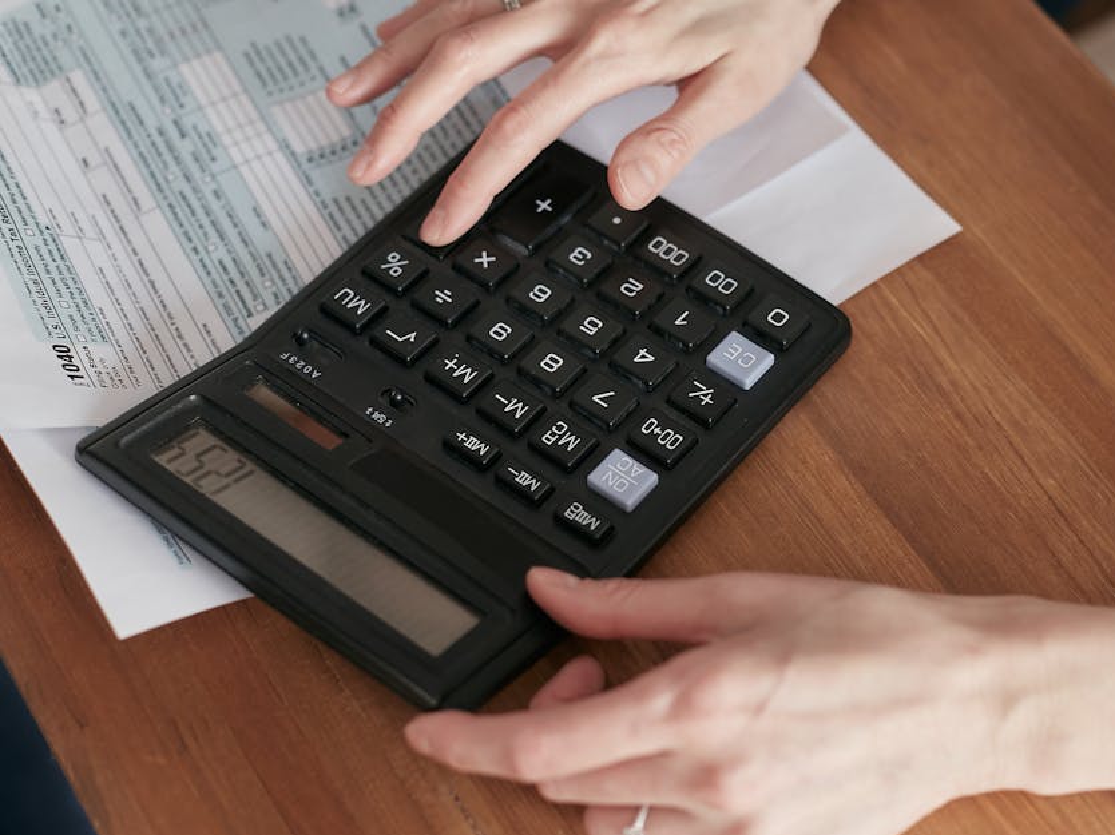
Can you estimate how far the calculator display screen at (318,541) is from the calculator keypad at (570,350)? A rough figure will do. approx 5 in
Can you estimate how far the black calculator at (476,421) is from pixel (939,311)? A rough figure will do. approx 7 in
Can you estimate how far pixel (776,63) is from pixel (198,710)? A rough figure will do. approx 14 in
Find the depth of the calculator keypad. A rough figure will do. Looks like 30 in.
